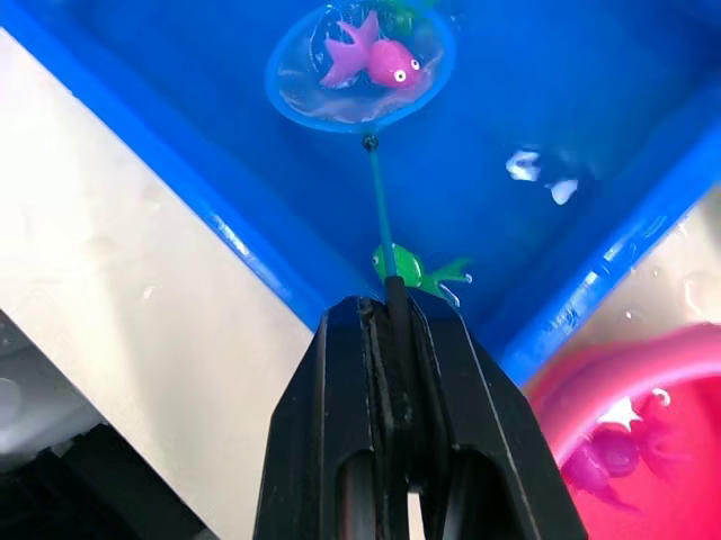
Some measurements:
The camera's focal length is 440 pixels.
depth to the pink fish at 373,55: 17 cm.
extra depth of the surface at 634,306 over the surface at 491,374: 12 cm.
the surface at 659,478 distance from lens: 17 cm.
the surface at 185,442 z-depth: 21 cm.
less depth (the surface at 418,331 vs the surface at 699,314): The surface at 418,331.
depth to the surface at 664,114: 17 cm.
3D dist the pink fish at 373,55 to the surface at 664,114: 12 cm.
